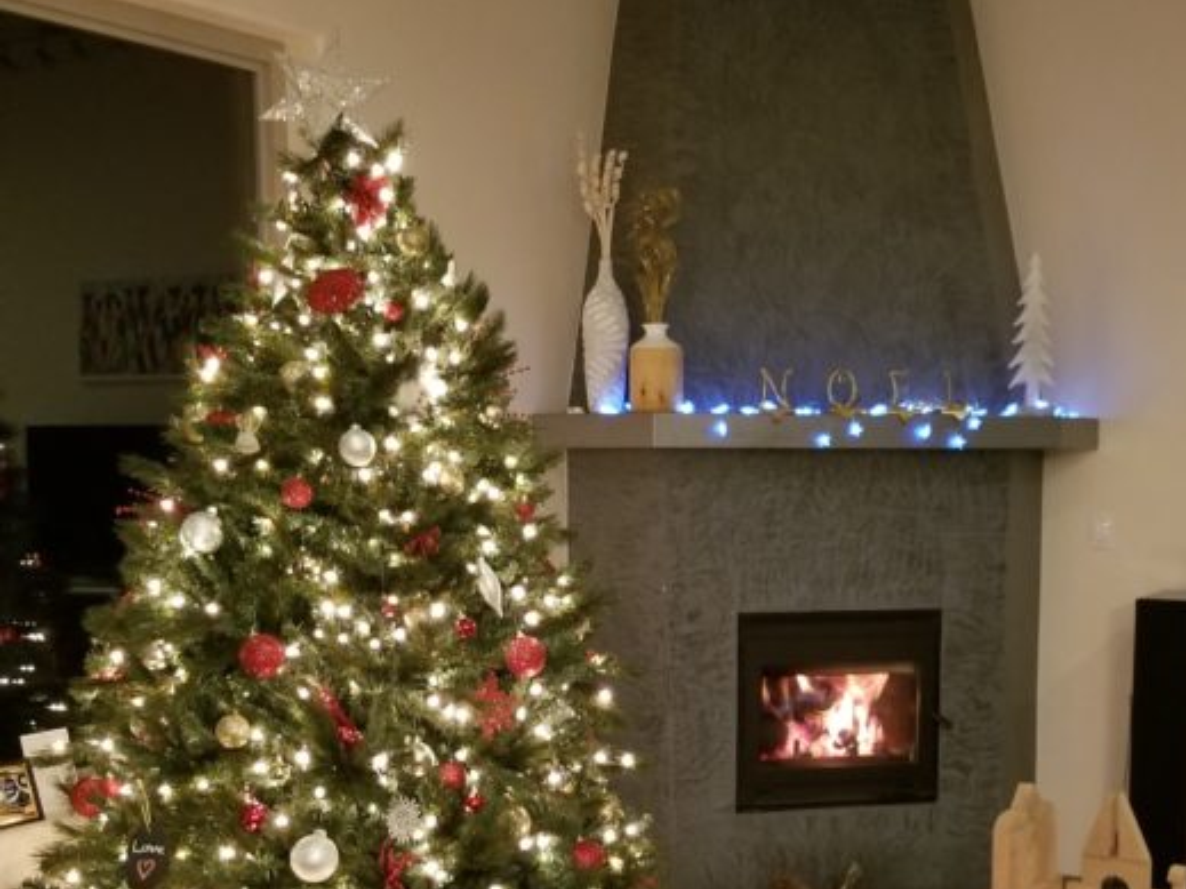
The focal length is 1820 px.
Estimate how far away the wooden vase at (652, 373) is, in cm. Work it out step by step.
Opposite edges: (656, 323), (656, 413)
Physical size ≈ 25.5 cm
Size in pixels = 413 − 323 = 90 px
Distance = focal length × physical size / size in pixels = 1820 × 25.5 / 90 = 515.7 cm
